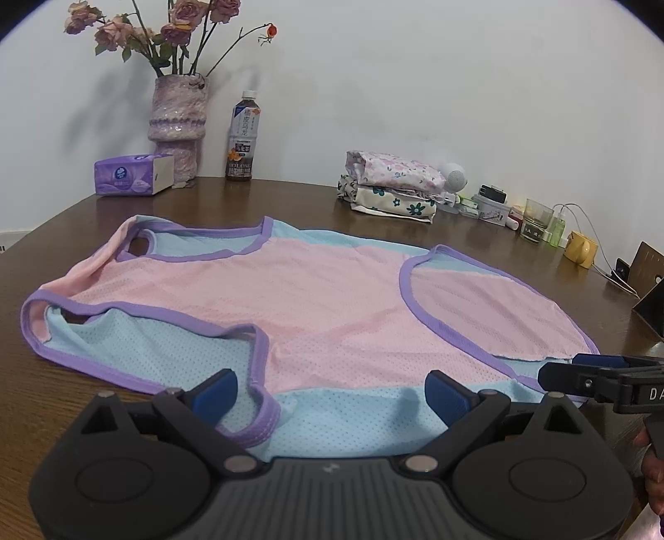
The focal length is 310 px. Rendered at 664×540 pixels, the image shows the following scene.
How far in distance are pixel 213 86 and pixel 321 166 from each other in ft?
1.123

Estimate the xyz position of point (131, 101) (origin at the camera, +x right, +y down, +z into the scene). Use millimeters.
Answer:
(-499, -495, 527)

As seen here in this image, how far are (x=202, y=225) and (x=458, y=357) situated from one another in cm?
32.6

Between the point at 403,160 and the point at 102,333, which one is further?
the point at 403,160

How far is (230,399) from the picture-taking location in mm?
129

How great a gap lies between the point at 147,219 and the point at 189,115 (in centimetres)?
36.9

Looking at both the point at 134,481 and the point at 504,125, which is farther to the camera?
the point at 504,125

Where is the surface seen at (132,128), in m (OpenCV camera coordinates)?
(-0.500, -0.430, 0.564)

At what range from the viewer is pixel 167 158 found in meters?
0.469

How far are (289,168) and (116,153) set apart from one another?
47.0 centimetres

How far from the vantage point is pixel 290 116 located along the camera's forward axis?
2.086 feet

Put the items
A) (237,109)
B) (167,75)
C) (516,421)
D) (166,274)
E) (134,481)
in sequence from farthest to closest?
1. (237,109)
2. (167,75)
3. (166,274)
4. (516,421)
5. (134,481)

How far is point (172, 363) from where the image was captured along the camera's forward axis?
0.161m

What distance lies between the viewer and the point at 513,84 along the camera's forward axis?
0.626 m

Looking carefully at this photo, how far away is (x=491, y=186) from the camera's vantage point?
31.23 inches

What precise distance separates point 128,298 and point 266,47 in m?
0.679

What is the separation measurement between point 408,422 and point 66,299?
0.242 metres

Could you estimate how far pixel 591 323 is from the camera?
326mm

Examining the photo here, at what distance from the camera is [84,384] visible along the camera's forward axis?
0.130 meters

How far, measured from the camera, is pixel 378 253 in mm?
346

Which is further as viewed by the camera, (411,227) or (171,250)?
(411,227)

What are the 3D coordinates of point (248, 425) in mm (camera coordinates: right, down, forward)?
(-40, 60, 136)

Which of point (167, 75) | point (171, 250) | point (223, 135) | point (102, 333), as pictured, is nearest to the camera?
point (102, 333)
